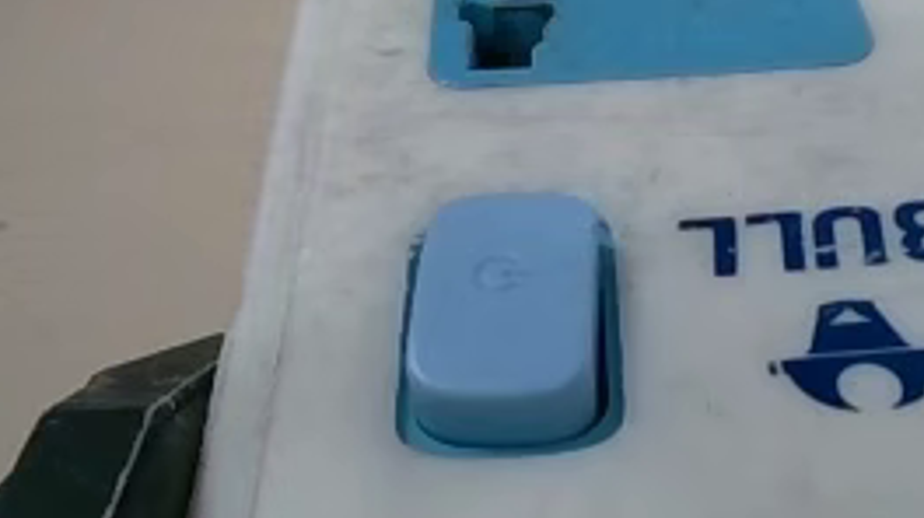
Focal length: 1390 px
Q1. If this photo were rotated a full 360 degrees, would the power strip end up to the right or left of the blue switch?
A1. right

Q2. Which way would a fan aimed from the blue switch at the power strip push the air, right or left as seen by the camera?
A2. right

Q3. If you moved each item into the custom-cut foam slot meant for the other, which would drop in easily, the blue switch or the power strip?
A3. the blue switch

